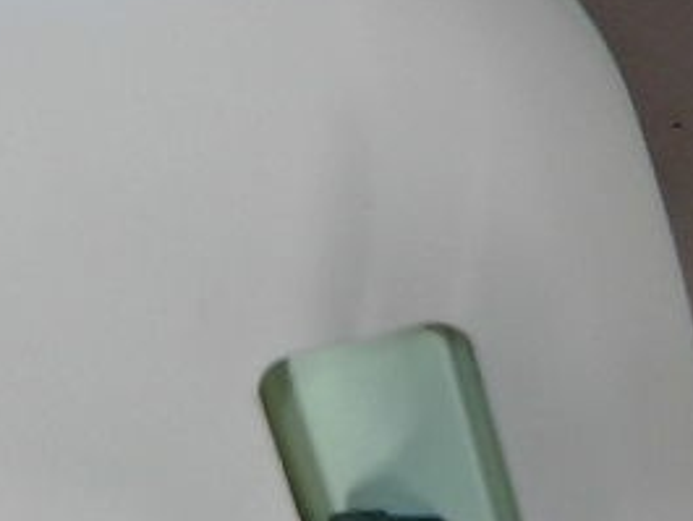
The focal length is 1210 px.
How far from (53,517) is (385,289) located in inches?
2.01

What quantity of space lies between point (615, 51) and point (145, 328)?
201mm

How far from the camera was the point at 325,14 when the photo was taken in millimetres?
130

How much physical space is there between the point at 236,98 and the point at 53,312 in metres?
0.033

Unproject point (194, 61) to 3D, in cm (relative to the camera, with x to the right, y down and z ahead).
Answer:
(-1.6, -2.2, 12.9)

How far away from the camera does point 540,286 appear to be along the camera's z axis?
0.459 feet

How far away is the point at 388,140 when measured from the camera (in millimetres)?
132

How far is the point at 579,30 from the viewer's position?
0.481ft

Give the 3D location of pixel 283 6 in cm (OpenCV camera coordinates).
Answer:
(-0.7, -2.7, 12.9)

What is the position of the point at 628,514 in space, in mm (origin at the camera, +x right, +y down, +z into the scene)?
(35, 31, 154)

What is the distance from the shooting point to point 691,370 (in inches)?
6.26

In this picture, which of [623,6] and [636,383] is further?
[623,6]

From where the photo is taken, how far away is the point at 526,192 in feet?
0.449

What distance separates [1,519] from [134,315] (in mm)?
34

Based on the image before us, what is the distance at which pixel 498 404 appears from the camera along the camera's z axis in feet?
0.471

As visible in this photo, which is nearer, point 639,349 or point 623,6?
point 639,349

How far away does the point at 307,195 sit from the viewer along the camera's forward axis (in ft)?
0.436

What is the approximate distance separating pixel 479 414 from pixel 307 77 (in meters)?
0.045

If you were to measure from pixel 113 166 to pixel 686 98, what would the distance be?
214 millimetres

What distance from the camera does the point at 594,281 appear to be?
143 millimetres
